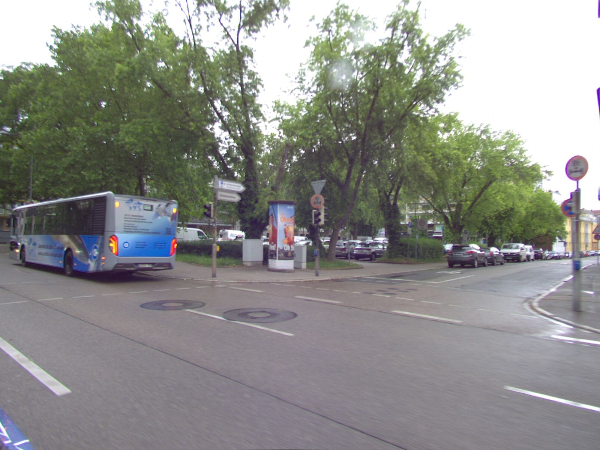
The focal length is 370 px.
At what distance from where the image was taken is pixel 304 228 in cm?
2392

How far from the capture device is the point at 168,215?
1270 cm

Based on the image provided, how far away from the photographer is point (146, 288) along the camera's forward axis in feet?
36.2

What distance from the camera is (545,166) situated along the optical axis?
118 ft

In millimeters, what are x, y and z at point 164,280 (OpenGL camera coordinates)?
(-4987, -1973, -13546)

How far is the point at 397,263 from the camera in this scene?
28574 millimetres

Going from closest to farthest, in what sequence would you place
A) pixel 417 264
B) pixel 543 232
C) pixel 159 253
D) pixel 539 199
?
pixel 159 253, pixel 417 264, pixel 539 199, pixel 543 232

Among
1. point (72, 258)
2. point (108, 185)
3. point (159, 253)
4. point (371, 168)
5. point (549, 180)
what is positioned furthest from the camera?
point (549, 180)

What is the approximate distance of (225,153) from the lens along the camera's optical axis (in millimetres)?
20789

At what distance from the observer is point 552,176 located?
3612 cm

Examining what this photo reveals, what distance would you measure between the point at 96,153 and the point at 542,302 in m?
24.0

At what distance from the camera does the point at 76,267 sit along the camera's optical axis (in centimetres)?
1285

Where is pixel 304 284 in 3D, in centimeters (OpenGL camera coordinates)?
(15, -213, -1383)

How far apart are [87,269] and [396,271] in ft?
52.4

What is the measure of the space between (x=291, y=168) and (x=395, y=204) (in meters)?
9.69

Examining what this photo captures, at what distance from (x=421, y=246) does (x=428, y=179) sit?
5670mm

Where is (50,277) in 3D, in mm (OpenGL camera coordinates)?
(-9055, -1864, -13292)

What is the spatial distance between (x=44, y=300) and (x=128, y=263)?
345 centimetres

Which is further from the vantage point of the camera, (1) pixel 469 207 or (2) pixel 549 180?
(1) pixel 469 207

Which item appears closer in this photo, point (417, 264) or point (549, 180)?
point (417, 264)

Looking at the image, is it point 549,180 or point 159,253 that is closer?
point 159,253

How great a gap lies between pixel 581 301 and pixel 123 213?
13330 mm

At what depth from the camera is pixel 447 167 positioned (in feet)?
89.4
